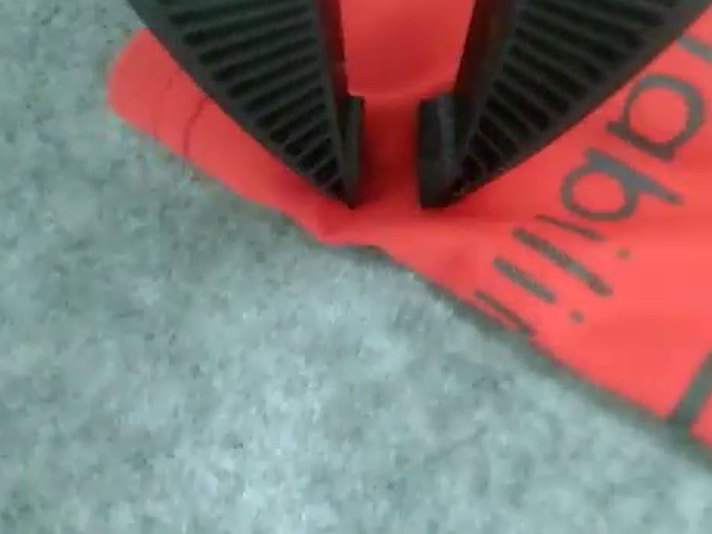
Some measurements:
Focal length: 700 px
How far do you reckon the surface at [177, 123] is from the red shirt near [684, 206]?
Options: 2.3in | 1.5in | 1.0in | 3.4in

3.4in

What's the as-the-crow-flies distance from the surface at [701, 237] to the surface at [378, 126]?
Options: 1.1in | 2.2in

2.2in

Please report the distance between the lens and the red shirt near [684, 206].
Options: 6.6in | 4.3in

4.3in

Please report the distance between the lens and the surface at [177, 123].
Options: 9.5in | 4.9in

4.9in

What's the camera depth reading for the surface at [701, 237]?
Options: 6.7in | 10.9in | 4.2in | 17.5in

4.2in

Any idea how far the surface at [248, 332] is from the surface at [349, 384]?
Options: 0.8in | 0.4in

0.8in

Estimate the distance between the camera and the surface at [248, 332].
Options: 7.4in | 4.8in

4.8in

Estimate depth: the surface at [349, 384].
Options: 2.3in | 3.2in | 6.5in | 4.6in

4.6in

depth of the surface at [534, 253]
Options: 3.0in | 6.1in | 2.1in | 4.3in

4.3in

